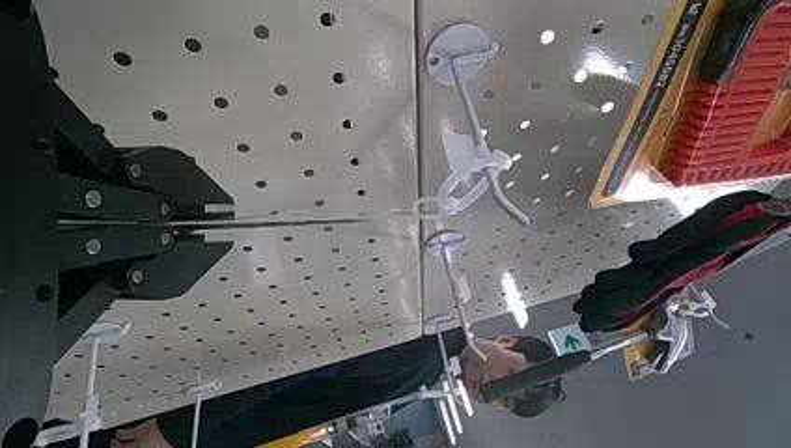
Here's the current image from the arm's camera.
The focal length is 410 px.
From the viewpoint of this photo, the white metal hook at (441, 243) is 13.5 inches away.
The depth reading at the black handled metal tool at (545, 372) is 18.4 inches.
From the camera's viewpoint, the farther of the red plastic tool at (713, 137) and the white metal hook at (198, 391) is the white metal hook.
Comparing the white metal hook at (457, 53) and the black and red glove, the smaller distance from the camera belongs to the white metal hook.
